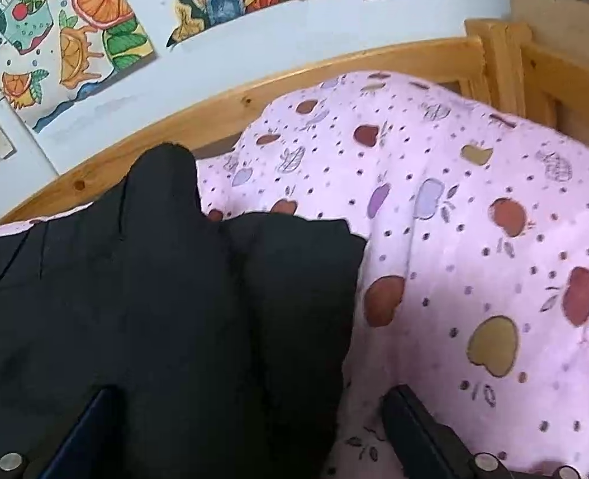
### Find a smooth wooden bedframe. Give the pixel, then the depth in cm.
column 357, row 60, 36.1 cm

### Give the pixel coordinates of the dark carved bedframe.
I don't see the dark carved bedframe anywhere in the frame.

